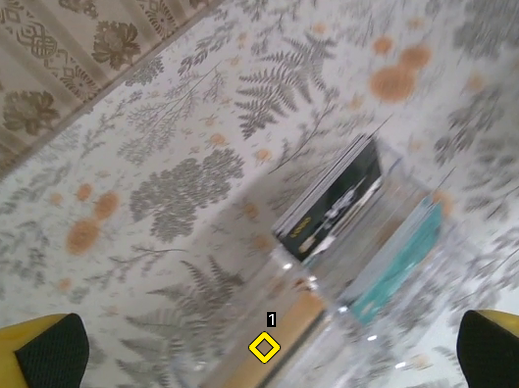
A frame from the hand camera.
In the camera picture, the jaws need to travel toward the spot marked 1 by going down.
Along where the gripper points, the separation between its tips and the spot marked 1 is 9.6 cm.
